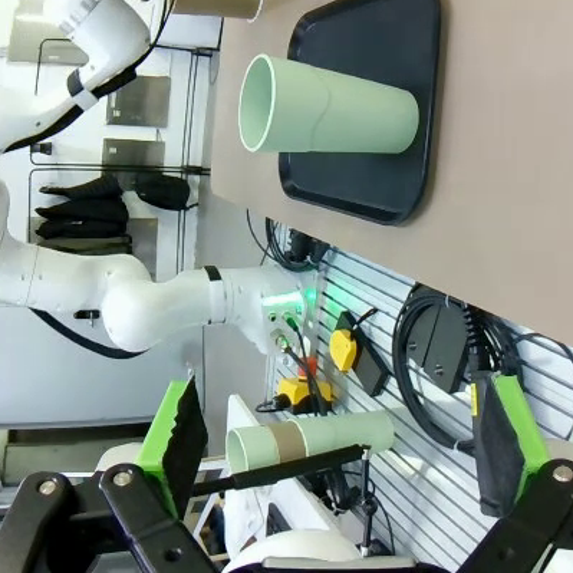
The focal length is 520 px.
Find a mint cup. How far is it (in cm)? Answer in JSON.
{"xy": [296, 106], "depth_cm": 42.0}
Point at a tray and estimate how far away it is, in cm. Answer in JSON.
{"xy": [379, 33], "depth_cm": 54.9}
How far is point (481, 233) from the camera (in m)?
0.425
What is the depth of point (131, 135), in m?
3.888
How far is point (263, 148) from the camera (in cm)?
44.3
